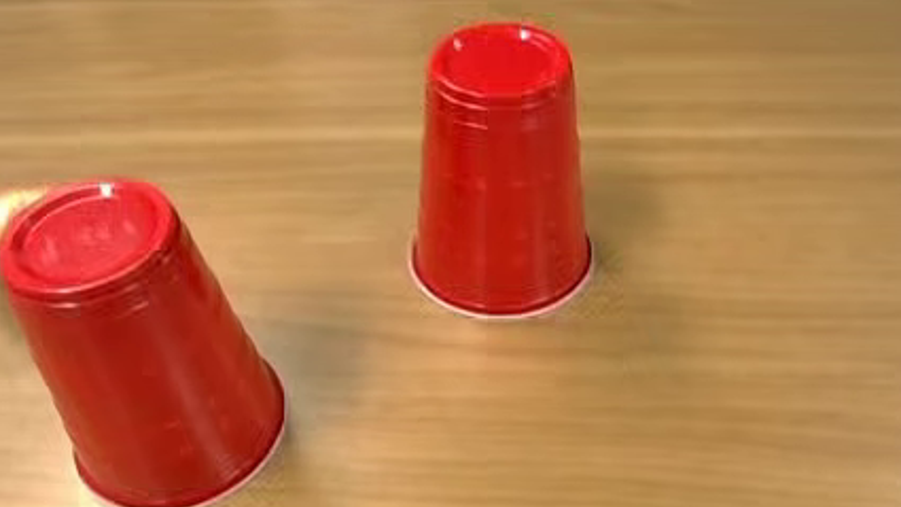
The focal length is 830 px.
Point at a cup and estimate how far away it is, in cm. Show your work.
Pixel: (170, 404)
Opposite edges: (79, 182), (208, 501)
Apparent size = √((208 - 79)² + (501 - 182)²) = 344 px
Physical size ≈ 13.8 cm
Distance = focal length · physical size / apparent size = 830 · 13.8 / 344 = 33.3 cm
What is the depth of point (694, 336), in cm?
40.1
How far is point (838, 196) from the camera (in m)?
0.465
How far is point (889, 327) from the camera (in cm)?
40.2
